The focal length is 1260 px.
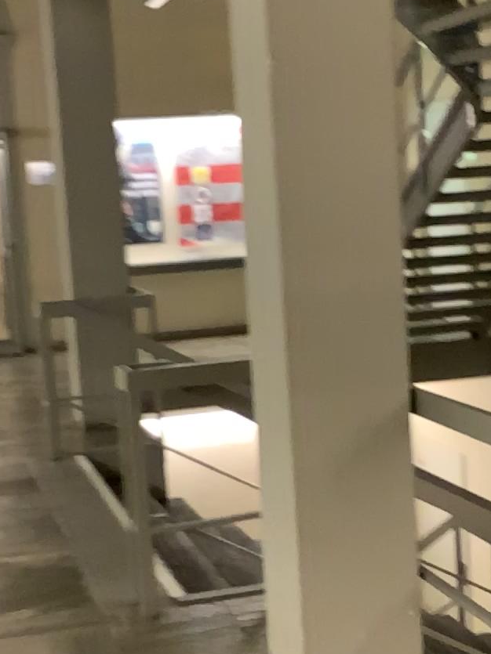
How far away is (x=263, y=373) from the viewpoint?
143 inches

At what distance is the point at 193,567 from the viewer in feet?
15.5

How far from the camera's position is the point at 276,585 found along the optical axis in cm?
371

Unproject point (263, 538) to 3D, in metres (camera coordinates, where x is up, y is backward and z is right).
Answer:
(-0.63, -3.74, 0.06)

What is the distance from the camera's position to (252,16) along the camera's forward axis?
345 centimetres

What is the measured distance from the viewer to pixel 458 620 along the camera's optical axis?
3.63m

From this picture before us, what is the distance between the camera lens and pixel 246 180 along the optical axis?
138 inches

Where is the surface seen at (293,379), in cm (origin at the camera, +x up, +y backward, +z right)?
(-15, -364, 14)

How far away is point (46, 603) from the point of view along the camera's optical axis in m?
4.69

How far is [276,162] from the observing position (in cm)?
357

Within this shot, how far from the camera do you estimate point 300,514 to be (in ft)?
11.9
